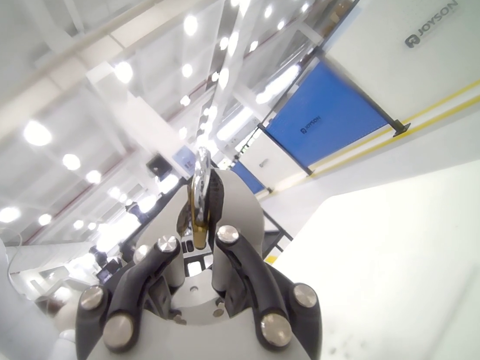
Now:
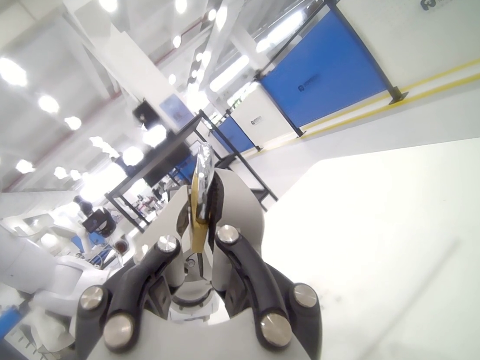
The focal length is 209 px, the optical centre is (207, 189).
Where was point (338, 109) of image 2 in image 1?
[343, 146]
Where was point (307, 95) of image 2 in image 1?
[311, 136]
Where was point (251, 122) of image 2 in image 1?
[260, 165]
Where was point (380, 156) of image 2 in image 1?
[386, 187]
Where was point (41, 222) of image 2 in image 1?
[57, 275]
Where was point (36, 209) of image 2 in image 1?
[52, 262]
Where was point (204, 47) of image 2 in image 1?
[210, 103]
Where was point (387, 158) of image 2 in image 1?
[394, 189]
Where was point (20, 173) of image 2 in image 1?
[40, 225]
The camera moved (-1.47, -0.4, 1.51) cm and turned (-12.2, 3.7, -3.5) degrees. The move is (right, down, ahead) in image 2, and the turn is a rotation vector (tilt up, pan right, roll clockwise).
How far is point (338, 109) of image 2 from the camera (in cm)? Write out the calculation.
Match in image 1: (343, 146)
Lens distortion: small
Without the rotation = (343, 146) rotated by (12.2, -3.7, 3.5) degrees = (336, 108)
Parallax in x = 336 − 338 = -2 px, too small to triangulate
Estimated depth ≈ 245.4 cm
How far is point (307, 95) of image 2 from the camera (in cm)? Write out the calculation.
Match in image 1: (311, 136)
Lens distortion: small
Without the rotation = (311, 136) rotated by (12.2, -3.7, 3.5) degrees = (306, 94)
Parallax in x = 306 − 307 = -1 px, too small to triangulate
Estimated depth ≈ 259.6 cm
